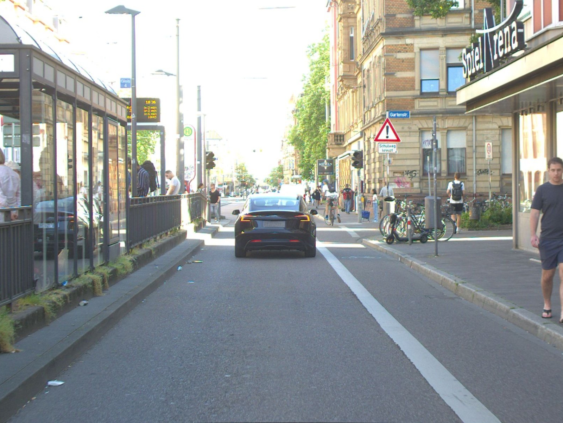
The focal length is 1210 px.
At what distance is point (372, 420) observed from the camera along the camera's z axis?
8204 mm

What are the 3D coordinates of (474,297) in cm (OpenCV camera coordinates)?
(281, 124, 1752)

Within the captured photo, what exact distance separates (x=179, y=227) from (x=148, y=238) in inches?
261

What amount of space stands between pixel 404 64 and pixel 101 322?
43902 millimetres

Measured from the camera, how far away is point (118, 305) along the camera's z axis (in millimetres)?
14448

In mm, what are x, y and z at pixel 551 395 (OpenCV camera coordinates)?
(2082, 1406, 9303)

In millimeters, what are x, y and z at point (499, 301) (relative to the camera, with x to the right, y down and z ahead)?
(2871, 1176, 15847)

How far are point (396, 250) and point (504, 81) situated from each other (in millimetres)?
8061

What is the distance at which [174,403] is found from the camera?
8.84 m

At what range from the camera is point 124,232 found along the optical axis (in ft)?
59.1

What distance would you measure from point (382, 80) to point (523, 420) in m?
54.3

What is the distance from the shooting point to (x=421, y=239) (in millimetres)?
30513

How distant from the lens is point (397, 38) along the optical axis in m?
55.1

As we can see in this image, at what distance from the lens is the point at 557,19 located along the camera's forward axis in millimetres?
21117

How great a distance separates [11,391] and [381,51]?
5362cm

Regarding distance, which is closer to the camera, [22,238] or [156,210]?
[22,238]

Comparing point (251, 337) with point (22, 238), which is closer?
point (22, 238)

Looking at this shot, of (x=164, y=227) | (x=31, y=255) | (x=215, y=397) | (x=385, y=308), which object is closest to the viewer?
(x=215, y=397)

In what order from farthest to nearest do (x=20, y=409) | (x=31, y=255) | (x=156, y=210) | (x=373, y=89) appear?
(x=373, y=89) → (x=156, y=210) → (x=31, y=255) → (x=20, y=409)

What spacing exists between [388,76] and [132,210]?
40.1 metres

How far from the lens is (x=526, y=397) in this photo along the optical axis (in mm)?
9167

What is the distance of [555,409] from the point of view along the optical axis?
28.4 feet

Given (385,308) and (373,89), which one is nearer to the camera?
(385,308)
